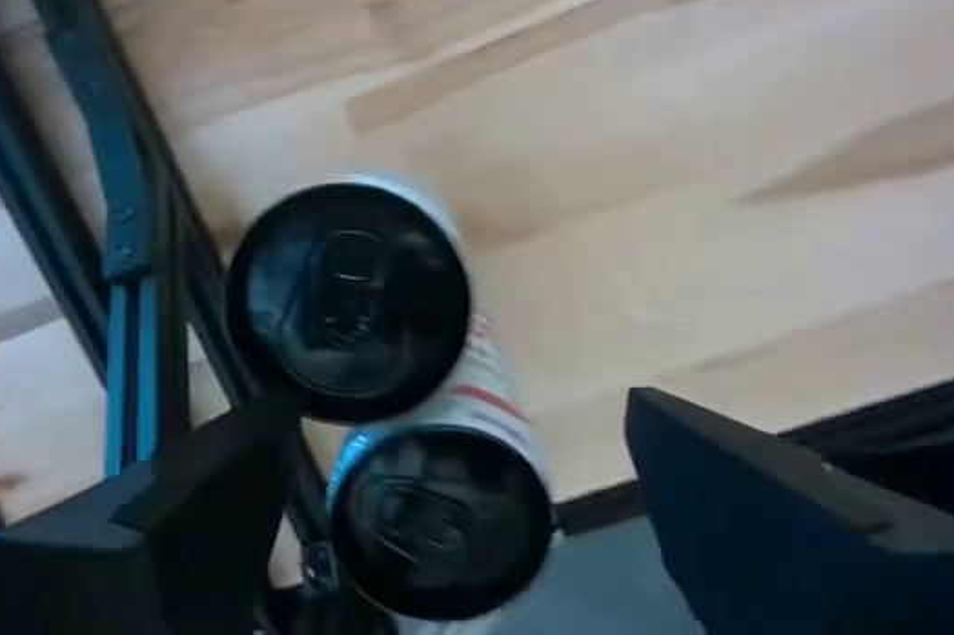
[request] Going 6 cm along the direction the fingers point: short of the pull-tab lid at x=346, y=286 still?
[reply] no
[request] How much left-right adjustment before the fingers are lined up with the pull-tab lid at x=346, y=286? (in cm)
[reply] left 2.6
